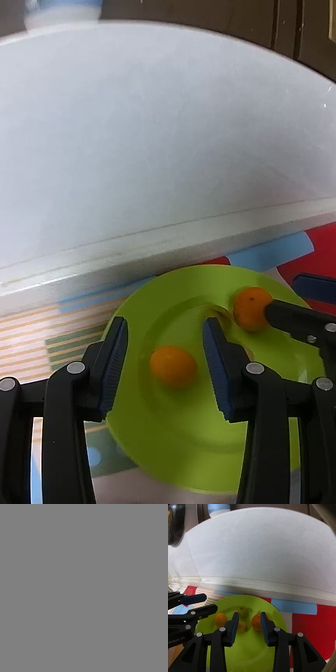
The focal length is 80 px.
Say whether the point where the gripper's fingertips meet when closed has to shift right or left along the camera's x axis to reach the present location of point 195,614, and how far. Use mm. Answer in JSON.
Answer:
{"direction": "left", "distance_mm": 73}

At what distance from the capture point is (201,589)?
268 millimetres

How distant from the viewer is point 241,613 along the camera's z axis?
186 mm

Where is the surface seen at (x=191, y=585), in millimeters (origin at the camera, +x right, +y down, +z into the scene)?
(-275, -17, 286)

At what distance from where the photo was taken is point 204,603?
0.762 ft

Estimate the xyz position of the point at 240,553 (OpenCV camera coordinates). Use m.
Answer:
(-0.027, -0.083, 0.174)

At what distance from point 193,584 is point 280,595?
344mm

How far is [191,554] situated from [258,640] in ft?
1.06

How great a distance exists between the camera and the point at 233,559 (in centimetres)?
18.9

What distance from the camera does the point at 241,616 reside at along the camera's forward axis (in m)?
0.19

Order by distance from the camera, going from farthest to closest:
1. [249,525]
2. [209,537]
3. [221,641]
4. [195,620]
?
1. [209,537]
2. [249,525]
3. [195,620]
4. [221,641]

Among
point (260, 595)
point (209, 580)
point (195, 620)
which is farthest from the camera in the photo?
point (209, 580)

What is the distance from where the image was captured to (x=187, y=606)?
22.3cm

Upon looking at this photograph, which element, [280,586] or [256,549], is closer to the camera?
[256,549]

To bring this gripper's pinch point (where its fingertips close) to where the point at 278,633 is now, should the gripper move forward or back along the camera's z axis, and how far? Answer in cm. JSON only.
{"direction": "back", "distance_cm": 6.2}

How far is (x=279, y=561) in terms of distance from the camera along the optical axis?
0.17 m

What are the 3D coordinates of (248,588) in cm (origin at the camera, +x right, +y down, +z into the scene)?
(-1.0, 0.1, 22.3)

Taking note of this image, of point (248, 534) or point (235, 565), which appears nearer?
point (248, 534)

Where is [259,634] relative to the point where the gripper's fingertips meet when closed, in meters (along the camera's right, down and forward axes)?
(0.020, 0.059, 0.030)

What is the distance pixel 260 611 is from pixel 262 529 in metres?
0.19

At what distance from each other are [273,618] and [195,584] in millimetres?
323

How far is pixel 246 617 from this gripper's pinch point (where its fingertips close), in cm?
7.0

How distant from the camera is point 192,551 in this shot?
0.19m

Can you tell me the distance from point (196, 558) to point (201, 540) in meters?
0.07

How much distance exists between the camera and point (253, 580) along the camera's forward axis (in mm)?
219

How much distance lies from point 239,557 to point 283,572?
111 millimetres

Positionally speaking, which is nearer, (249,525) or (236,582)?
(249,525)
